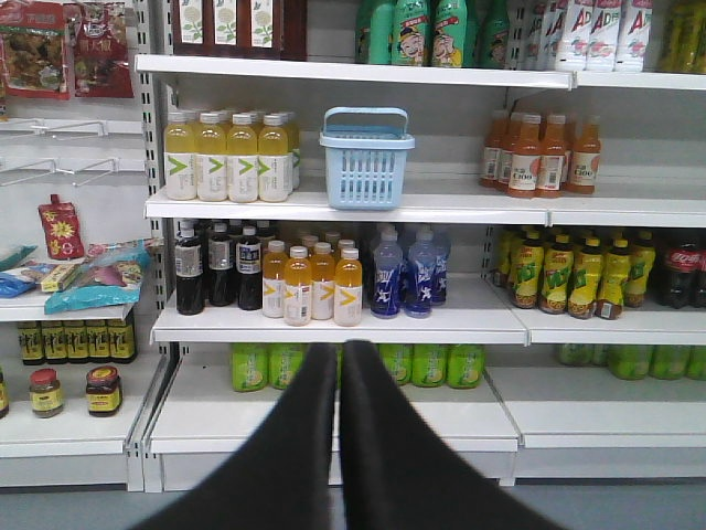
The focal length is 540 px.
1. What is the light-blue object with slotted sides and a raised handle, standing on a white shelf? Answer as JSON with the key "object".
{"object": "basket"}
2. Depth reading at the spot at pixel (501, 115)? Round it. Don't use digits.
One hundred forty-one centimetres
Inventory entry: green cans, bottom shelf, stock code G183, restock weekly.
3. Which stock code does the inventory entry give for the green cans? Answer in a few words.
G183
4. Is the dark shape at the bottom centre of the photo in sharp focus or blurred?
Blurred
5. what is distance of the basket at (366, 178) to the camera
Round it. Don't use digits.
One hundred thirteen centimetres
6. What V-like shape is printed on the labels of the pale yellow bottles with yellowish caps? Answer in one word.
Chevron
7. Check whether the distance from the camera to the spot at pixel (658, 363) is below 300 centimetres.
Yep
